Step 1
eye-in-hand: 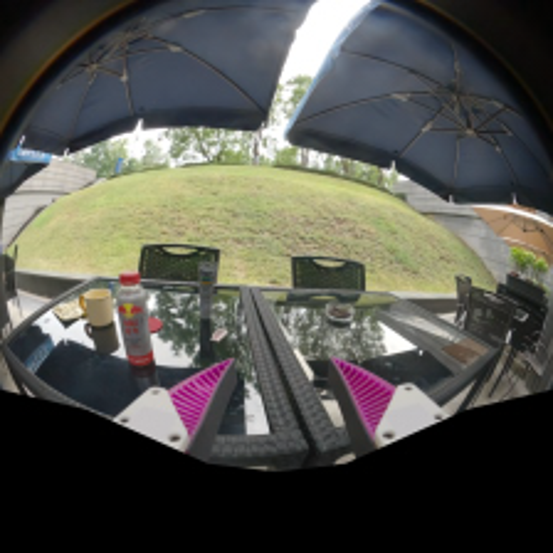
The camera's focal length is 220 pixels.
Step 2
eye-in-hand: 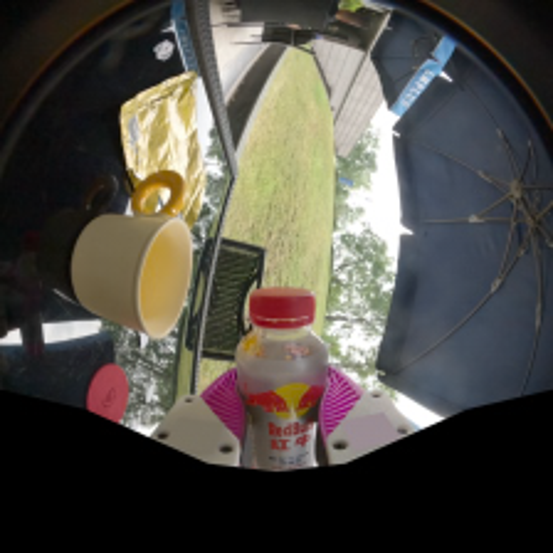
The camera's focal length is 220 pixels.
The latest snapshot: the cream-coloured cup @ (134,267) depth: 103 millimeters
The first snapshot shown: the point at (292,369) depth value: 383 millimeters
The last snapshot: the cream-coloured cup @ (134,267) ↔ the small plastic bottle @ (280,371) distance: 96 millimeters
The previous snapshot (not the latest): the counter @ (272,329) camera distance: 564 millimeters
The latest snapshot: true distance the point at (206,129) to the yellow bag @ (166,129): 139 millimeters
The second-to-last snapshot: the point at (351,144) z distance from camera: 1812 millimeters
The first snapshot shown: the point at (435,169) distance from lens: 1918 millimeters
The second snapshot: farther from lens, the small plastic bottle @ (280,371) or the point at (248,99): the point at (248,99)
